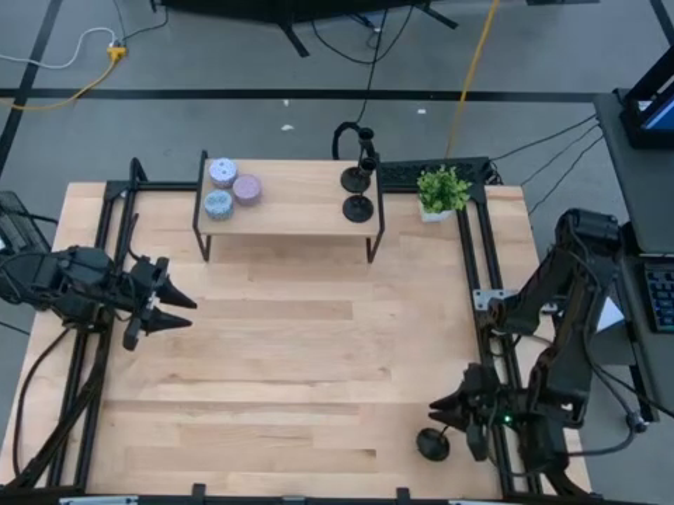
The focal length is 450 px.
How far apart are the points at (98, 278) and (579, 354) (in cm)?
74.7
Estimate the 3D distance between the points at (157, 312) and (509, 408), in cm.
60.5
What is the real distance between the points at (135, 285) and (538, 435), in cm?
67.1
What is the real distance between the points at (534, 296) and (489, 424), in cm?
25.7
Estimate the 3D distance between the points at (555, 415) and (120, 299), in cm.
72.2
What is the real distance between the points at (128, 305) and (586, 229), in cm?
75.8
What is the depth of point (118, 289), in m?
0.754
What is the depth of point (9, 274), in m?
0.747
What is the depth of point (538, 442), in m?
0.671
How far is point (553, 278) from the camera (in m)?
0.798
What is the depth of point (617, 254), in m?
0.680
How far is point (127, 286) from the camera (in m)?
0.736
